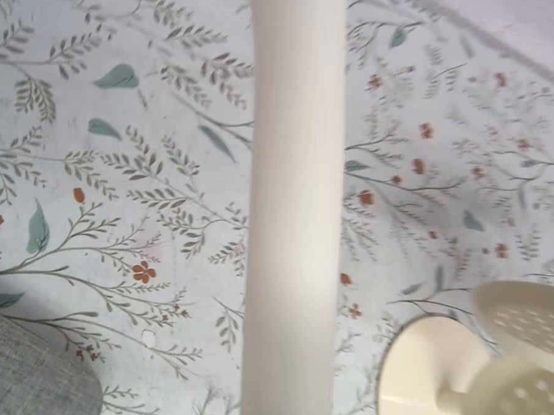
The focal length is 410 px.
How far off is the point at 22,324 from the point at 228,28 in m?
0.255

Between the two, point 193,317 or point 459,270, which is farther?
point 459,270

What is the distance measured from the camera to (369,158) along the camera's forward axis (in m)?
0.375

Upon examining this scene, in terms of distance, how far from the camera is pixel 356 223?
0.353m

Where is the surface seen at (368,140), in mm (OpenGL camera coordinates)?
(83, 55, -380)

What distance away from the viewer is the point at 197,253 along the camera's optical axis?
29.9 cm

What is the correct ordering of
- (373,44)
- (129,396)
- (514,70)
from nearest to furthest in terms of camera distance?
(129,396) < (373,44) < (514,70)

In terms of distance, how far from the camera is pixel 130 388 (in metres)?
0.260

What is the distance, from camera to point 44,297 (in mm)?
259

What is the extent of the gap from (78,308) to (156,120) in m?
0.135

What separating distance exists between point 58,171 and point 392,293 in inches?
10.52

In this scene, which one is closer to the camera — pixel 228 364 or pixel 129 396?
pixel 129 396

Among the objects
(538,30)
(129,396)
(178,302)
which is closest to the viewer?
(129,396)

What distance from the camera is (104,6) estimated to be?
12.74 inches

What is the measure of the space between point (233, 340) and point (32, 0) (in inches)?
10.23

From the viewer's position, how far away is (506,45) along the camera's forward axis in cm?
48.8

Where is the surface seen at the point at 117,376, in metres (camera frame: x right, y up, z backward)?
(-0.102, -0.103, -0.260)

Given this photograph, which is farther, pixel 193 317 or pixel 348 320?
pixel 348 320

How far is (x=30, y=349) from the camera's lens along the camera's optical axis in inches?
8.84

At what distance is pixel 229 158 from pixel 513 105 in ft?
1.107

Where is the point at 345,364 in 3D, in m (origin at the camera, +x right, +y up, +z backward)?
(0.054, -0.118, -0.316)

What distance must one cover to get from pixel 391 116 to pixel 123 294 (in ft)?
0.909

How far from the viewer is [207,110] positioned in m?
0.331
